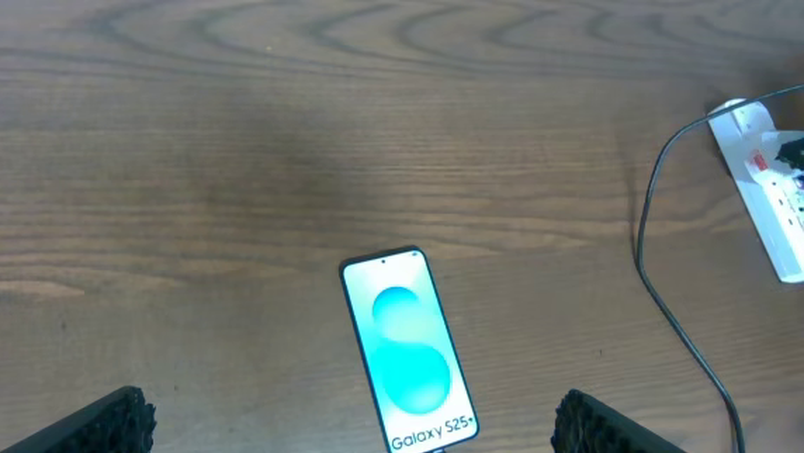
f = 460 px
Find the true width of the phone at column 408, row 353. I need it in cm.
Something like 7.4 cm.
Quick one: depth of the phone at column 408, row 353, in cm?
That's 36.5 cm.
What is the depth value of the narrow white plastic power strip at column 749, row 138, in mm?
Maybe 478 mm.
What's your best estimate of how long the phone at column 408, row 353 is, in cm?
Looks like 15.9 cm.
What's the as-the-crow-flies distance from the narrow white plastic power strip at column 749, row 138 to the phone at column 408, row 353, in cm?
Close to 44.0 cm.
